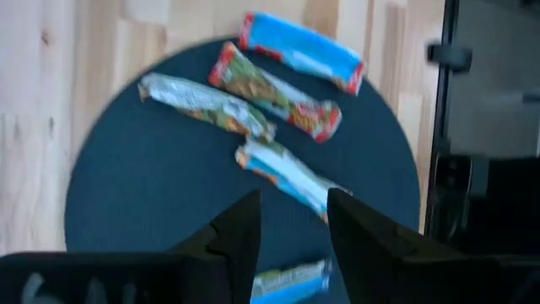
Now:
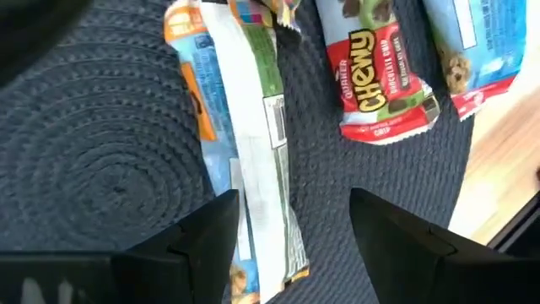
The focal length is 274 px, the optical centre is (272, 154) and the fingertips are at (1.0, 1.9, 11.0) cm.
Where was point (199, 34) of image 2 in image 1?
[250, 159]
